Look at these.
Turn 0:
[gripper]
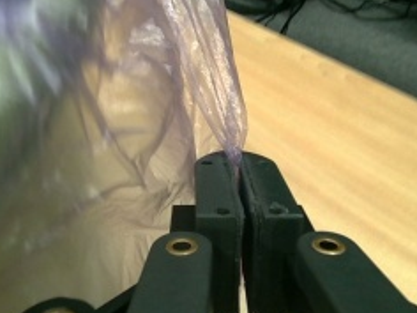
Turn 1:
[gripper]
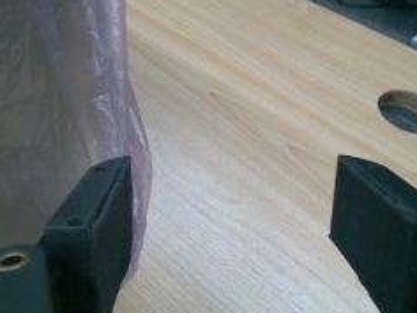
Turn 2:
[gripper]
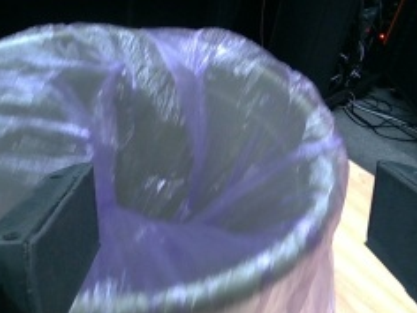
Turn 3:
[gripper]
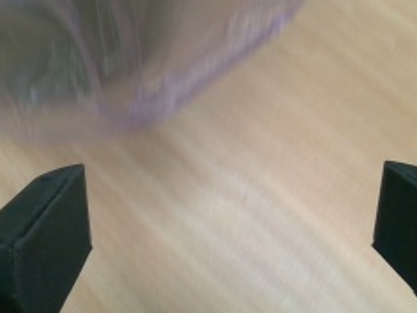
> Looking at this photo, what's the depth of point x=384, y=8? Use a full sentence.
Seen from the camera, point x=384, y=8 lies at a depth of 29.4 cm.
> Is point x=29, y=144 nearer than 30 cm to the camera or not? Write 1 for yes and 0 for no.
1
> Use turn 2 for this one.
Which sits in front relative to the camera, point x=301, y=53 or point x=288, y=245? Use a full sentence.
Between point x=301, y=53 and point x=288, y=245, the one closer to the camera is point x=288, y=245.
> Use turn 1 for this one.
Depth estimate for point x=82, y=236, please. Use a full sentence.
From the lens, point x=82, y=236 is about 6.4 cm away.
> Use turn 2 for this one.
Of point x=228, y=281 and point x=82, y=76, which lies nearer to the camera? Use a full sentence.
For point x=228, y=281 versus point x=82, y=76, closer to the camera is point x=228, y=281.
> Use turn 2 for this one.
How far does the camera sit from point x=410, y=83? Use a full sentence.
The camera sees point x=410, y=83 at a depth of 184.7 cm.
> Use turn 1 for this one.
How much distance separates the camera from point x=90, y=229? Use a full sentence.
The distance between the lens and point x=90, y=229 is 6.5 cm.
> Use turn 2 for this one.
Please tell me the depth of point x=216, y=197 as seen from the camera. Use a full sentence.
The camera sees point x=216, y=197 at a depth of 25.5 cm.
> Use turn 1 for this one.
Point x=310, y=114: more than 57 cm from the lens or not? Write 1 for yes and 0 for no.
0
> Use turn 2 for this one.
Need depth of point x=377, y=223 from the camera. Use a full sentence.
In camera coordinates, point x=377, y=223 has a depth of 9.6 cm.
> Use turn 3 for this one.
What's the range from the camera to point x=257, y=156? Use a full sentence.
The distance between the camera and point x=257, y=156 comes out to 20.4 cm.
